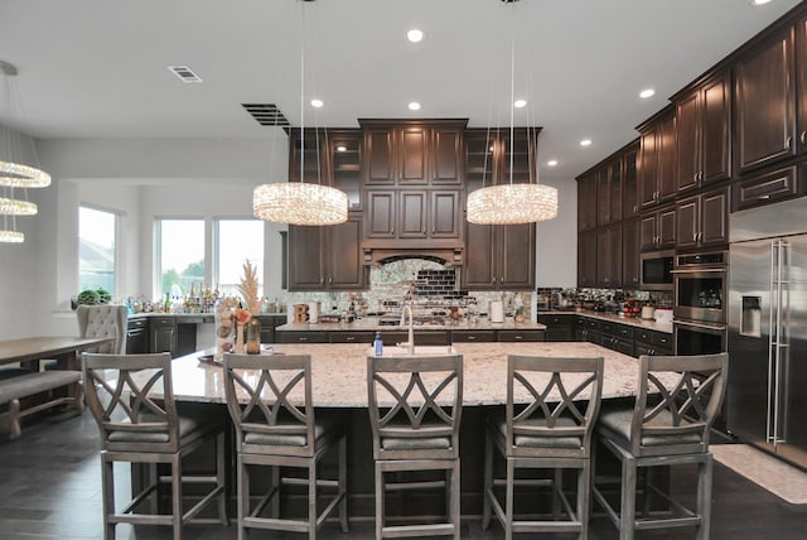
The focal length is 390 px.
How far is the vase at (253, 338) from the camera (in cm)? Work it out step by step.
Endpoints: (253, 317), (253, 354)
Physical span ≈ 24.5 cm
Apparent span = 354 - 317 = 37 px
Depth = focal length × physical span / apparent span = 390 × 24.5 / 37 = 258.2 cm
